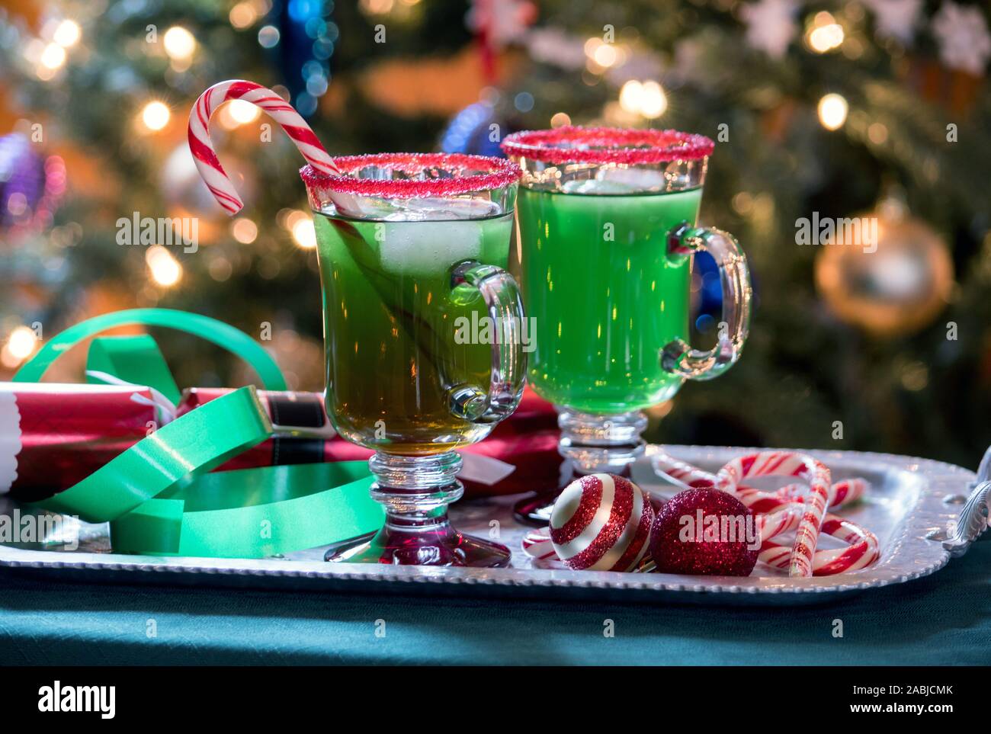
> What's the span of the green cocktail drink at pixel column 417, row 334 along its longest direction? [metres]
0.140 m
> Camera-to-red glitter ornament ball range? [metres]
0.634 m
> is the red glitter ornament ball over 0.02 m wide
yes
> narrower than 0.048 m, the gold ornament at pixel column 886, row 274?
no
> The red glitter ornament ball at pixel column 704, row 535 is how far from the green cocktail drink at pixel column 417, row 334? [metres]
0.119 m
